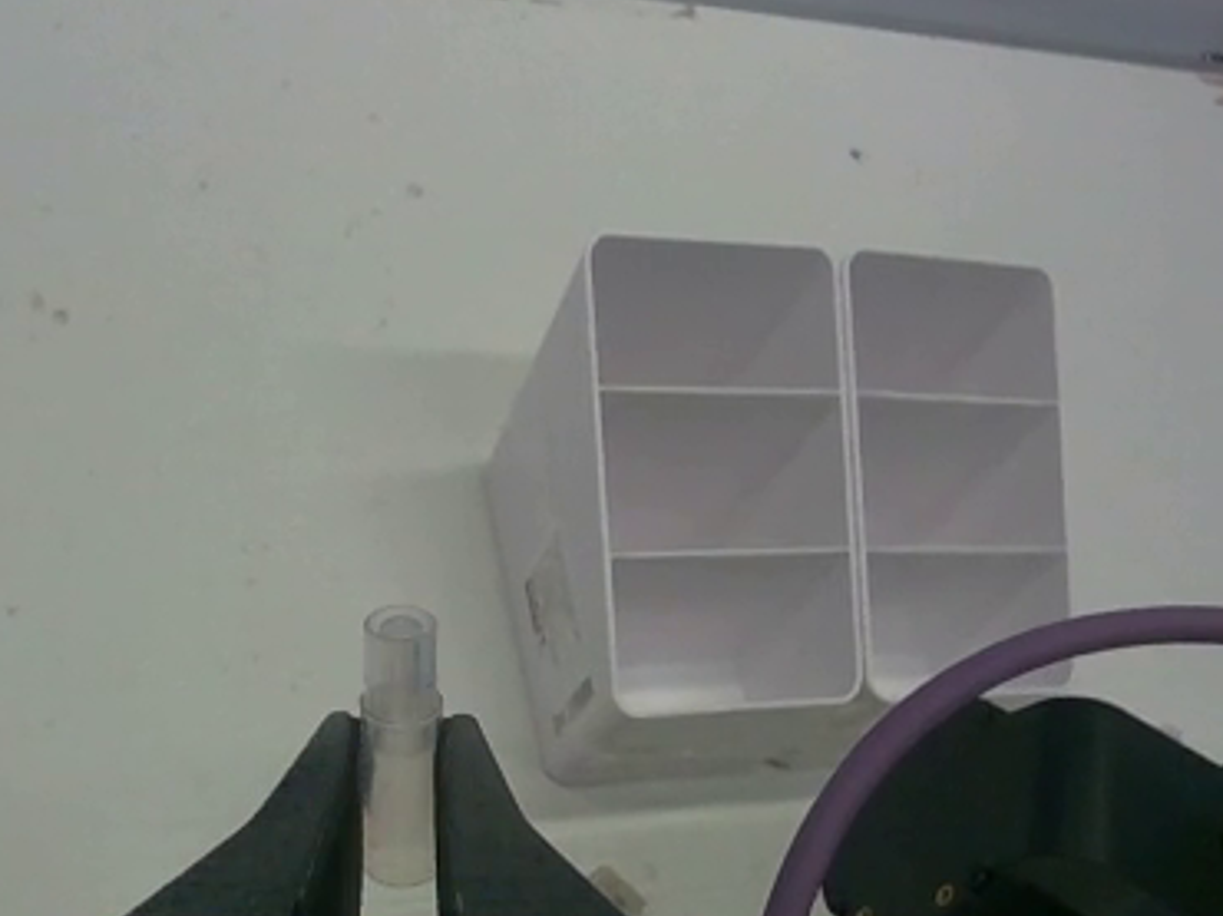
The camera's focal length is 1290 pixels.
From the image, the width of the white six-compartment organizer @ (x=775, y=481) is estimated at 21.3 cm.
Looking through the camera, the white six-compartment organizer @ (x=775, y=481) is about 48.0 cm away.
